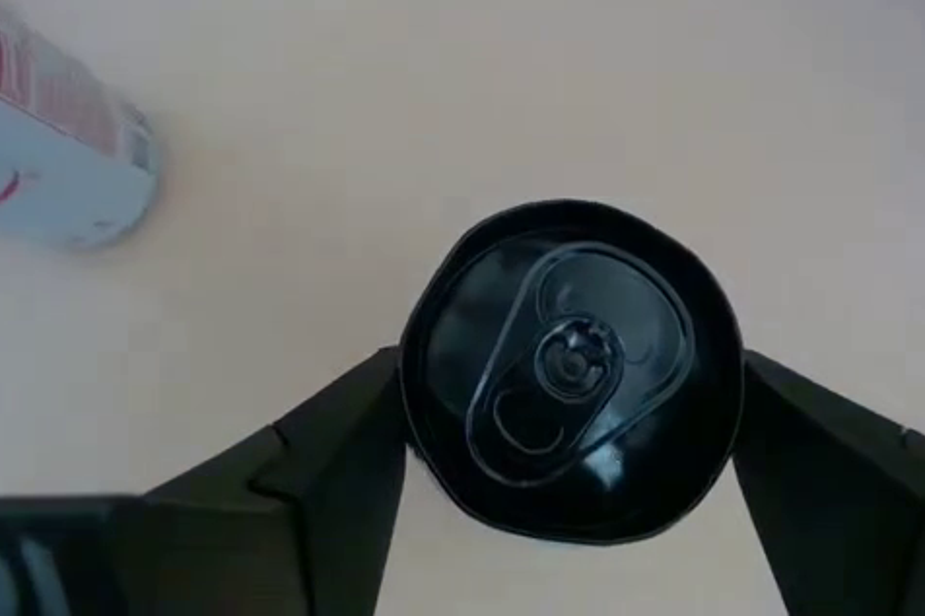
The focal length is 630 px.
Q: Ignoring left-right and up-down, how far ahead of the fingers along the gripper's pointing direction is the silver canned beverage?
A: About 6.9 cm along the axis.
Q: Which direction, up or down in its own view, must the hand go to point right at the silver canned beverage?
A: That's a move up.
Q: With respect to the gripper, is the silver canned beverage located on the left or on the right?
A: I'm going with left.
